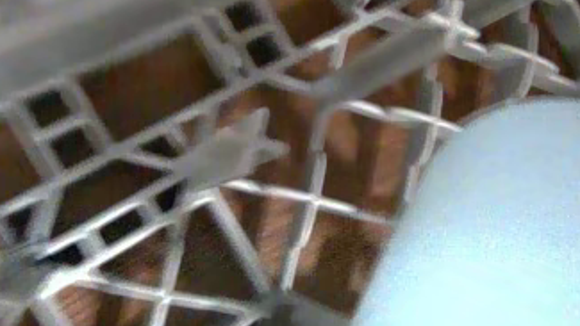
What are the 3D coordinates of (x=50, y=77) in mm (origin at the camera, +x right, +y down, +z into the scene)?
(-69, -25, 172)

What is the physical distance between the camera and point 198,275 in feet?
0.604

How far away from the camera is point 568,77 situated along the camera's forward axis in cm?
24.7

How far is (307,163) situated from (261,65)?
37mm

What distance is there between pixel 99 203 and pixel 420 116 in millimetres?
109

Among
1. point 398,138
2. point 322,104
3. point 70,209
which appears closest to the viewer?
point 70,209

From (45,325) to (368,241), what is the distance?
10.6 centimetres

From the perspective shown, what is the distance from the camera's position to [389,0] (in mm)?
212

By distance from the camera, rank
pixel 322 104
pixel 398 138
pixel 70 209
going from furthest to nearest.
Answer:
1. pixel 398 138
2. pixel 322 104
3. pixel 70 209

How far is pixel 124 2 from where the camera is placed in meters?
0.145

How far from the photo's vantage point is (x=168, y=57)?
193mm

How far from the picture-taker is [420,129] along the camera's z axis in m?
0.203

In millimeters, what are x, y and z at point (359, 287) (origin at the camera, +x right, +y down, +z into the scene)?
(25, 44, 206)

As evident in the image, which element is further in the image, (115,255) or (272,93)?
(272,93)

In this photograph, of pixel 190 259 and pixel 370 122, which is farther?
pixel 370 122

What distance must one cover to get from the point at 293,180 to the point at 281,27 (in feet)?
0.174

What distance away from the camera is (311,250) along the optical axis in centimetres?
20.2

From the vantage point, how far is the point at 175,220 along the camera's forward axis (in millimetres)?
180

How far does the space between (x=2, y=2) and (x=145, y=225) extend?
0.078m

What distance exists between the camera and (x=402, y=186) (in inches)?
8.52

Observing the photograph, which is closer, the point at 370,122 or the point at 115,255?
the point at 115,255

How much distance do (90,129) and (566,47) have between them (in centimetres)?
20.0

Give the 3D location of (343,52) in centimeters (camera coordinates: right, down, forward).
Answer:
(2.0, -4.0, 20.7)
